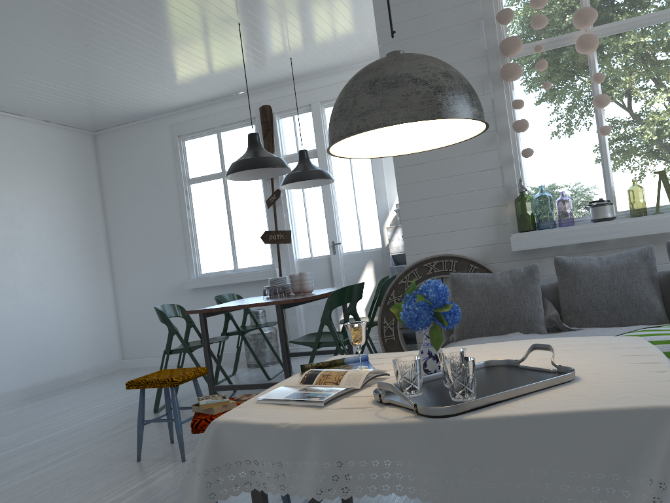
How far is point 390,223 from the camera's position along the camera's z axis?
288 inches

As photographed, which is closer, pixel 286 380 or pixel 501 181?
pixel 286 380

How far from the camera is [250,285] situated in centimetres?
809

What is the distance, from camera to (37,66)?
20.3 ft

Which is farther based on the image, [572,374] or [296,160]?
[296,160]

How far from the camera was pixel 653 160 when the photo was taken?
4246 mm

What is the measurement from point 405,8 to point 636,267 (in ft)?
8.93

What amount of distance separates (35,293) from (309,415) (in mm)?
6984

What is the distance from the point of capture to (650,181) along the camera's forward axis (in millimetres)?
4259

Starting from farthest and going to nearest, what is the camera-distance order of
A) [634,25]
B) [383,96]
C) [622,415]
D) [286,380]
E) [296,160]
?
[296,160] > [634,25] > [286,380] > [383,96] > [622,415]

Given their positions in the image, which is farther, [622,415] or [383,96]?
[383,96]

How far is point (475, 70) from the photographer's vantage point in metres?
4.61

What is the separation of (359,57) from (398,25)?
2471mm

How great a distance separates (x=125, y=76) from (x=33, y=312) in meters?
3.29

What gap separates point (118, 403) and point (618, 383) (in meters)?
5.60

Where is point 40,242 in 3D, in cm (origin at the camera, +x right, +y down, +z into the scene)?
(-396, -26, 780)

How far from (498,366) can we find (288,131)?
6248mm

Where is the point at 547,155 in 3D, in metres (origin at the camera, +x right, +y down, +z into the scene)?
(1.65, -0.83, 4.50)

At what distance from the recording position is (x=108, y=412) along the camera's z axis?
5.77 m

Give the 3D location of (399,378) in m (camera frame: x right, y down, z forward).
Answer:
(0.20, 0.37, 1.83)

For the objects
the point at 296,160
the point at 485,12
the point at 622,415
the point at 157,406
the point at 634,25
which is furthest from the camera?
the point at 296,160

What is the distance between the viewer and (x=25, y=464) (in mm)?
4284

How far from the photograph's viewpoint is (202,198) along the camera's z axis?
330 inches
